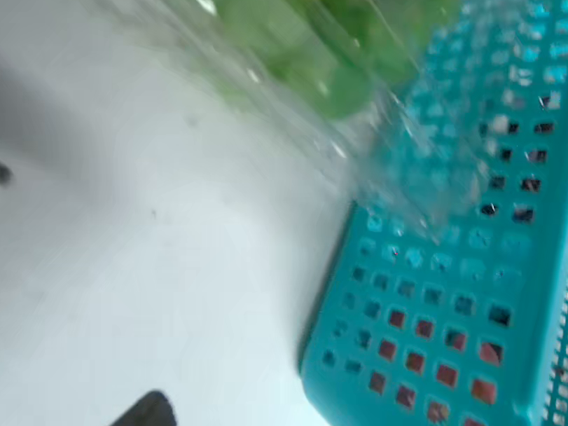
> Is it the spot at column 494, row 199 or the spot at column 554, row 228 that's farther from the camera?
Looks like the spot at column 494, row 199.
> Compute the norm of the vector from the spot at column 47, row 234 to the spot at column 78, row 293. Roughly is fine.
Somewhere around 2 cm.
> Check whether the distance from the camera to the spot at column 47, row 234 is below 31 cm. Yes or no?
Yes.
> How far is the spot at column 78, row 293 from where the picture was taken? Roughly is fine.
The depth is 14 cm.
> In terms of distance from the camera, does the spot at column 248, row 370 exceed the spot at column 34, row 184? Yes or no?
Yes.
> Measure the spot at column 531, row 204 to the spot at column 248, row 370, straight line. Roughly is fine.
Just about 12 cm.
> Calculate the distance from the spot at column 554, row 228 to the spot at column 494, row 199. Roughly is fine.
Somewhere around 3 cm.
